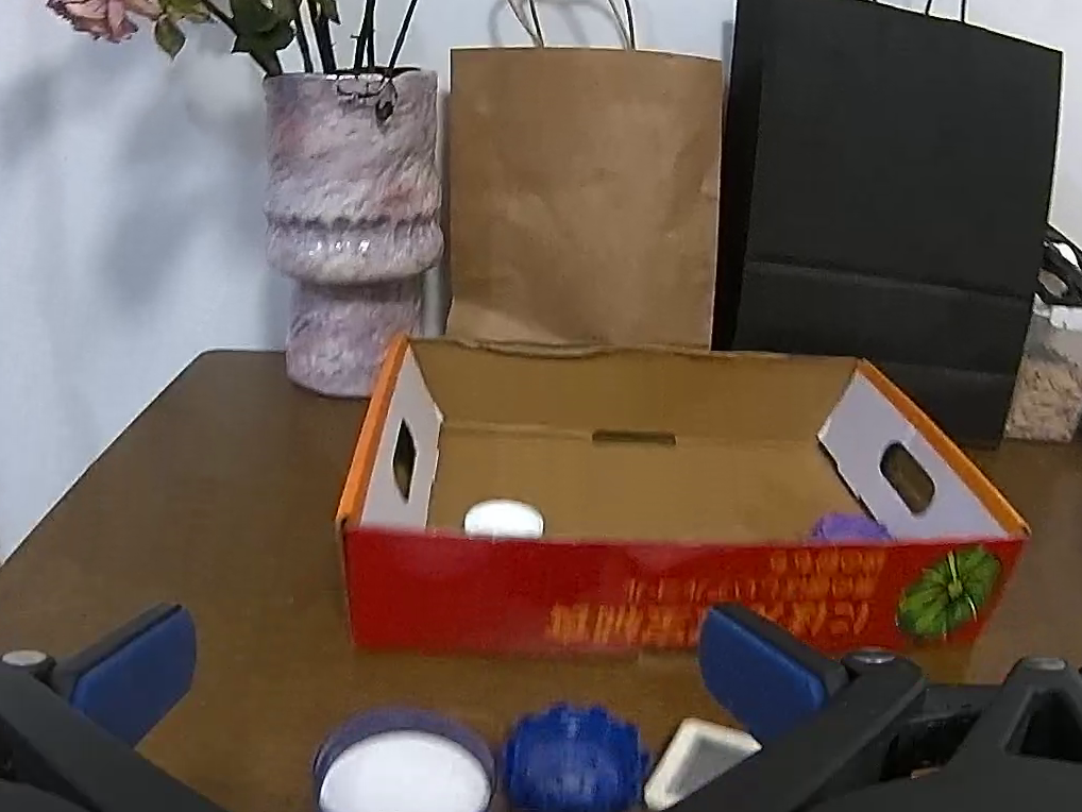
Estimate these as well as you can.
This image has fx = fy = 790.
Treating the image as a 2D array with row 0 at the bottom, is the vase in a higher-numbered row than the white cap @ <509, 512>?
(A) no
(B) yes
B
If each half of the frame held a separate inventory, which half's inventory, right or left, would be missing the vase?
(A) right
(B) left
A
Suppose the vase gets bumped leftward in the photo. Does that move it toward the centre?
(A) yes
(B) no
B
